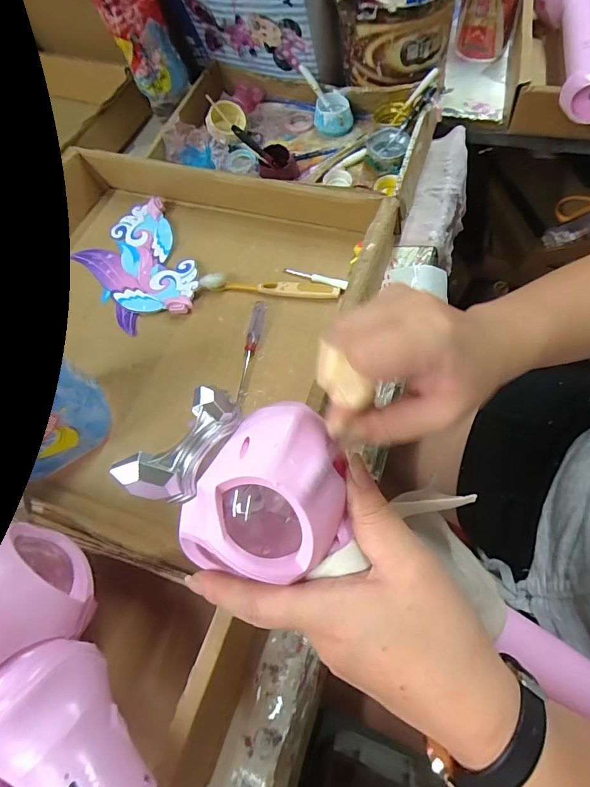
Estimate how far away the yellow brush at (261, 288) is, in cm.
40.0
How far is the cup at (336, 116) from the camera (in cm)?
49.5
